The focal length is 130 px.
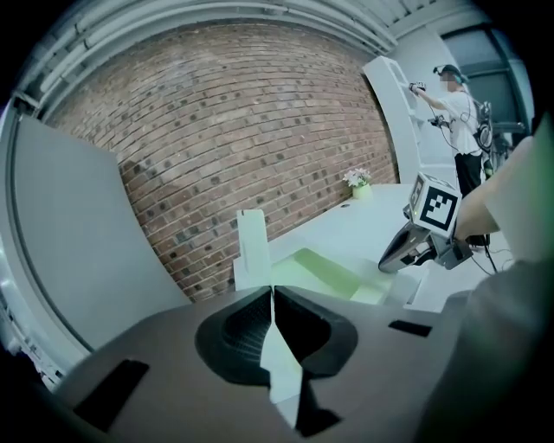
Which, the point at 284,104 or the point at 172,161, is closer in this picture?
the point at 172,161

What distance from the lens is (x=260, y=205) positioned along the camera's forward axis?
0.675 meters

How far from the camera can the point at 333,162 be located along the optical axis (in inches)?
30.87

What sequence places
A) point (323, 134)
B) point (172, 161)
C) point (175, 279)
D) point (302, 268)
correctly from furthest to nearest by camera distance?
point (323, 134) → point (175, 279) → point (172, 161) → point (302, 268)

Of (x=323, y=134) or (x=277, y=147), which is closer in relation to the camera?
(x=277, y=147)

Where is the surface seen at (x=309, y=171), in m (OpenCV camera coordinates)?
(0.213, -0.297, 0.736)

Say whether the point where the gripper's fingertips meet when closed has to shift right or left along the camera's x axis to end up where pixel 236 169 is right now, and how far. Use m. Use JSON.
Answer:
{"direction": "left", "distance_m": 0.190}

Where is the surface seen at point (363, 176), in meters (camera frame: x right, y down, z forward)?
(0.565, -0.282, 0.709)

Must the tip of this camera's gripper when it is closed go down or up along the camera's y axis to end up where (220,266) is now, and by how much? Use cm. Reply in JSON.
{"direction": "down", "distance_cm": 19.3}

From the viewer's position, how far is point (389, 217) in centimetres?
45.2

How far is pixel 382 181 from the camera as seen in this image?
1.011 metres

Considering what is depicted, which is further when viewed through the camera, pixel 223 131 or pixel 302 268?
pixel 223 131

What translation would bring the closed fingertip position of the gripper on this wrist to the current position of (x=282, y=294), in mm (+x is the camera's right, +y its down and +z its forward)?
(-1, 1, -20)

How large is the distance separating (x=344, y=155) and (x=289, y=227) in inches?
25.98

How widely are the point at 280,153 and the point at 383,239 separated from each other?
24.46 inches

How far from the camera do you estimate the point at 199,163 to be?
54.1cm

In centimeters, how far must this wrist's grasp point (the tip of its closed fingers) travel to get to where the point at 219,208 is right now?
58.1

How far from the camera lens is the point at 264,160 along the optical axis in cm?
64.0

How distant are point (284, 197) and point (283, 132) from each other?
369mm

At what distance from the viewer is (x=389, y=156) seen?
1016mm

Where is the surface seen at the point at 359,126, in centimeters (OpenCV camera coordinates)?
(71.1, -78.6, 82.4)

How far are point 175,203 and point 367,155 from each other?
1.390m

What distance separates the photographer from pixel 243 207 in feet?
2.123

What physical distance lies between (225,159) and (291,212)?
44.7cm

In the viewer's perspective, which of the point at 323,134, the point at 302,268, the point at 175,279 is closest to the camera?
the point at 302,268

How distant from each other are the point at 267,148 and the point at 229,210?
378 mm

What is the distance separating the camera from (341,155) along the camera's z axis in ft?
2.620
